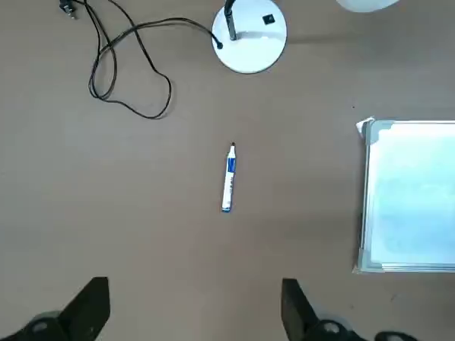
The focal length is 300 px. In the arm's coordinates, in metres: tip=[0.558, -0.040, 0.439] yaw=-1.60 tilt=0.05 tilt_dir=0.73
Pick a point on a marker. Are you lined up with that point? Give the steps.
Marker: at (230, 157)
Where the gripper would land: (219, 191)
Offset right in the image ≈ 0.023 m
Offset up in the image ≈ 0.068 m
Image right, in the arm's axes = (cos(yaw), sin(yaw)) = (cos(-1.60), sin(-1.60)) = (-0.029, -1.000)
Image up, in the arm's axes = (-sin(yaw), cos(yaw)) = (1.000, -0.029)
Move = offset right × image right + offset up × image up = 0.023 × (-0.029, -1.000) + 0.068 × (1.000, -0.029) = (0.067, -0.025) m
Target = tip + move = (0.558, -0.040) + (0.067, -0.025) = (0.625, -0.065) m
Distance to move = √(0.067² + (-0.025)²) = 0.072 m
Lined up (within 0.02 m)? 0.072 ≥ 0.02, so no
